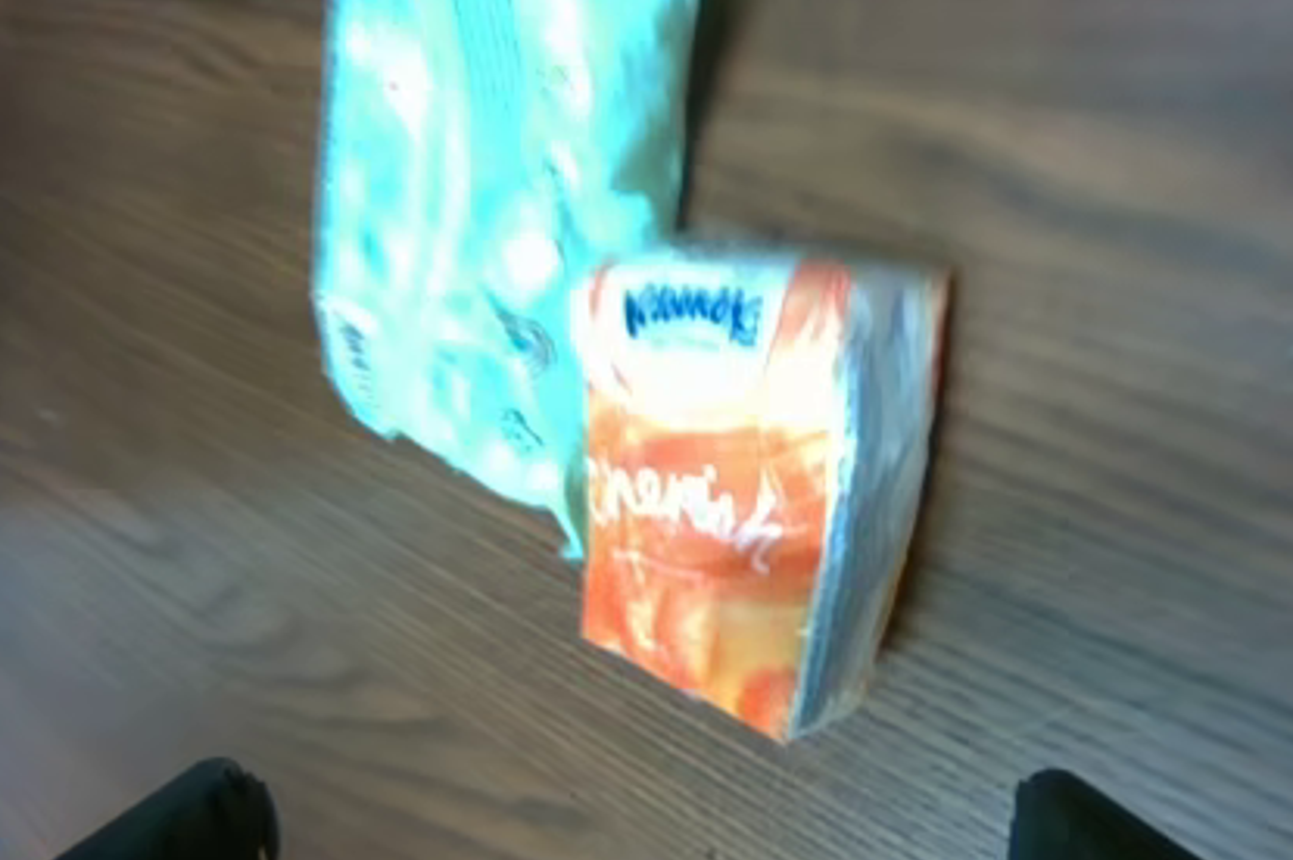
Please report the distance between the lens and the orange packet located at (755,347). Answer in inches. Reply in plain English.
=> Measured from the camera, the orange packet located at (755,347) is 5.8 in away.
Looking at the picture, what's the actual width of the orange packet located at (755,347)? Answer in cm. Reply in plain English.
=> The orange packet located at (755,347) is approximately 5.5 cm in width.
